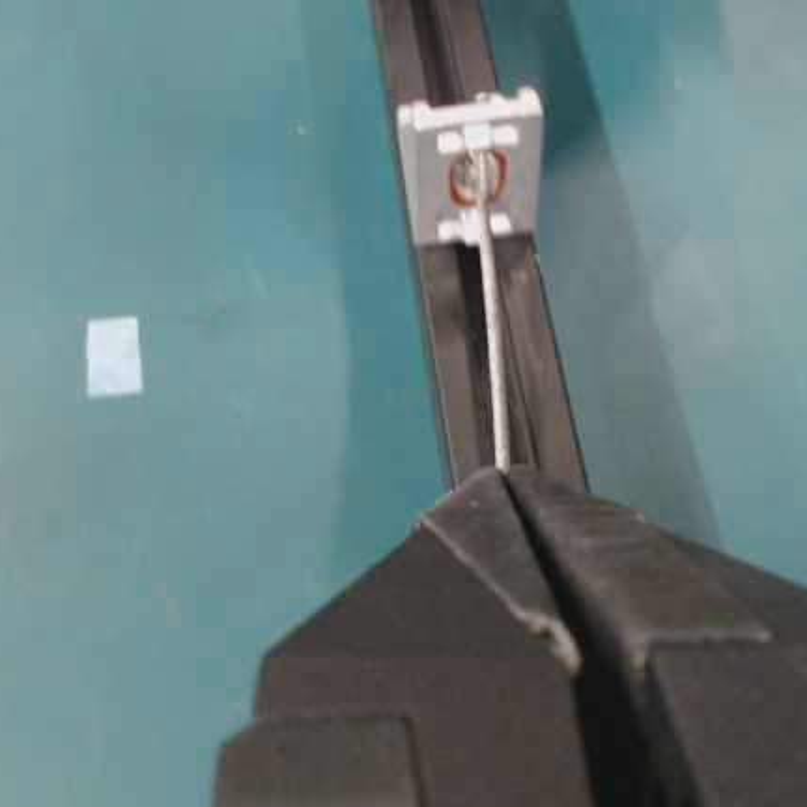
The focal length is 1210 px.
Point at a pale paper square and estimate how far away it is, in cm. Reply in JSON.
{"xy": [113, 355], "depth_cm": 23.9}
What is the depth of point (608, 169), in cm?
25.5
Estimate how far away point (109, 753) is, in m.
0.200
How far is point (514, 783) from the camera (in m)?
0.073
